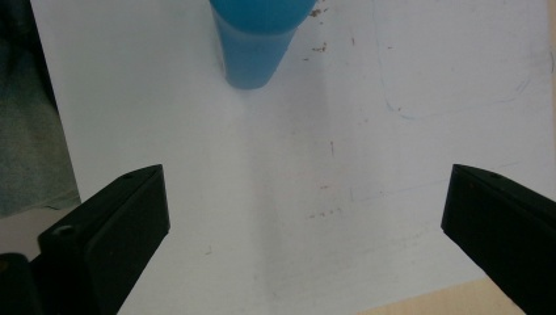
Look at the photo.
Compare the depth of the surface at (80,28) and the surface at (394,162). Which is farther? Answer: surface at (394,162)
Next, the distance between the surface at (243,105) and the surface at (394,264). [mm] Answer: 229
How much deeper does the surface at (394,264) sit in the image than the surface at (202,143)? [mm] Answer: 40
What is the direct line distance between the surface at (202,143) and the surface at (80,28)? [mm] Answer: 140
